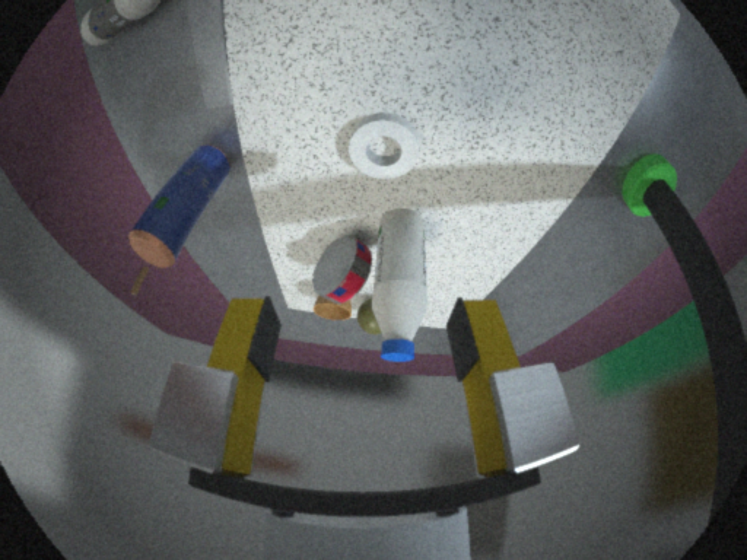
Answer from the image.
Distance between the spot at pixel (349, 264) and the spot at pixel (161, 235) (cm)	20 cm
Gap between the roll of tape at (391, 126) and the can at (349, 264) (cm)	9 cm
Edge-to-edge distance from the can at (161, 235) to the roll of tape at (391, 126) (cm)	14 cm
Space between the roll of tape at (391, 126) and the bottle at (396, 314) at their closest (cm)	6 cm
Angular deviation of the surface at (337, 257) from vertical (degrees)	0 deg
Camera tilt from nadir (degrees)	58 deg
